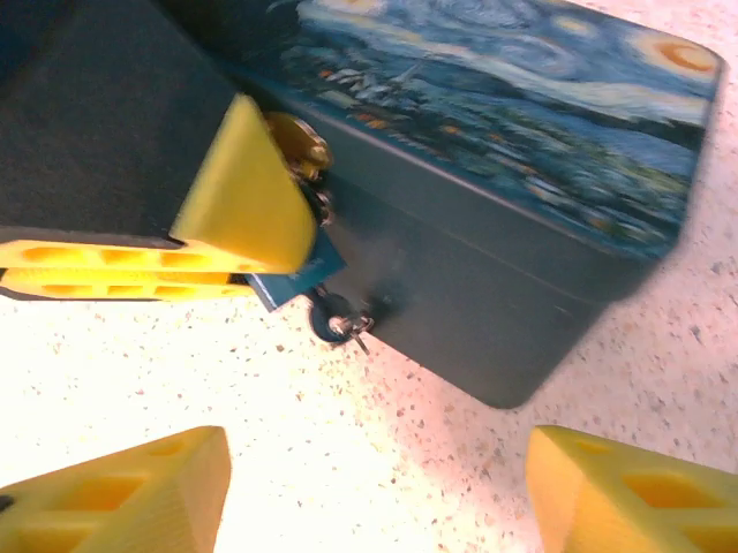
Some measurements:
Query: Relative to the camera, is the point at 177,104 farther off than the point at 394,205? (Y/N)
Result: N.
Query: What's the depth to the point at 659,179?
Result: 9.4 centimetres.
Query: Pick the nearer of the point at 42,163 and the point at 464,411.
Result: The point at 42,163.
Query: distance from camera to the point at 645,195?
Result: 9.2 centimetres.
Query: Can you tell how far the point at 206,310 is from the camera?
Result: 22.2 centimetres.
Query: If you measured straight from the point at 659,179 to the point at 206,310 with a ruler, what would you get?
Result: 19.4 centimetres.
